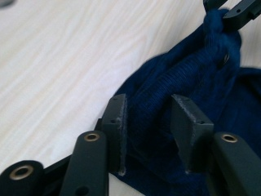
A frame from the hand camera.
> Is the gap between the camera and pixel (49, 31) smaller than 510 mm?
Yes
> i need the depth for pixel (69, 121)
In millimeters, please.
~221 mm
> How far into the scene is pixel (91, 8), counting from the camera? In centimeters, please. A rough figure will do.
~32 cm
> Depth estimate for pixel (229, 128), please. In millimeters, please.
~206 mm
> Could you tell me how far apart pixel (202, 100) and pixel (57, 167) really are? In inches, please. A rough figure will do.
~5 in
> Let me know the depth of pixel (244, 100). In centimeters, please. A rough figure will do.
~22 cm
